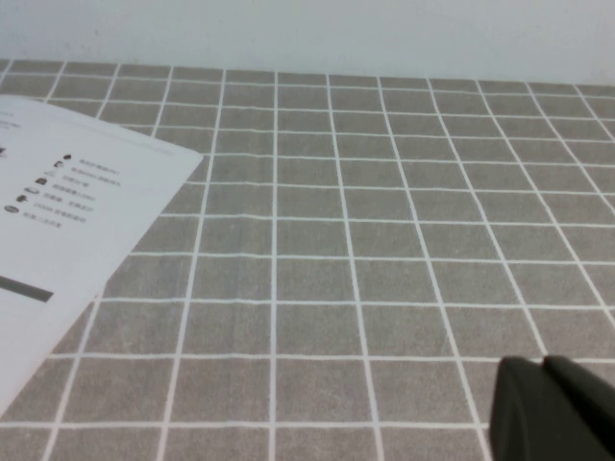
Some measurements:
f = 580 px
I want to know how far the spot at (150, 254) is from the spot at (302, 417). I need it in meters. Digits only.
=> 0.141
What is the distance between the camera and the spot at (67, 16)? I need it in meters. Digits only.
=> 0.513
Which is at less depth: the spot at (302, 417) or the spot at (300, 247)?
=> spot at (302, 417)
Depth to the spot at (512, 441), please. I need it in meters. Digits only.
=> 0.104
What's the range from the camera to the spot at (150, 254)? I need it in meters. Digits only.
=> 0.352
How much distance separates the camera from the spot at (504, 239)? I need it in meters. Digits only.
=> 0.388
